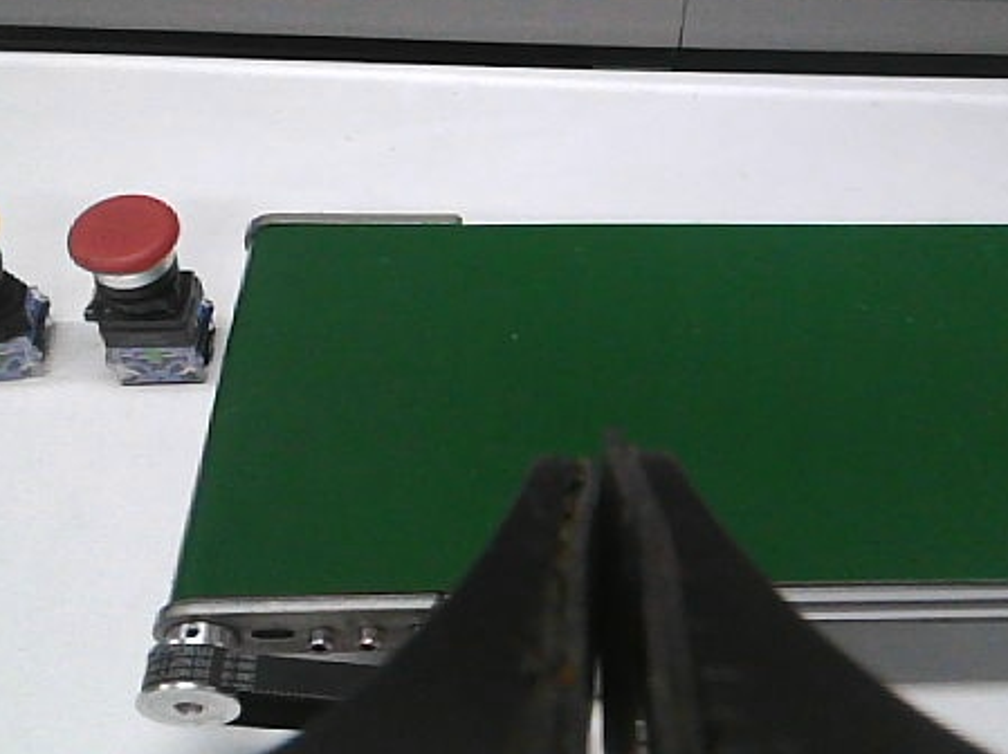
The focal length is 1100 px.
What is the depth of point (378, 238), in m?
0.412
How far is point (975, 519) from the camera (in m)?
0.343
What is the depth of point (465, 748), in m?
0.065
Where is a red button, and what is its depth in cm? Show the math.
Position in the image: (126, 234)
Edge pixels: (70, 234), (178, 234)
Size in pixels = 178 - 70 = 108 px
True size ≈ 3.7 cm
Depth = focal length × true size / size in pixels = 1100 × 3.7 / 108 = 37.7 cm
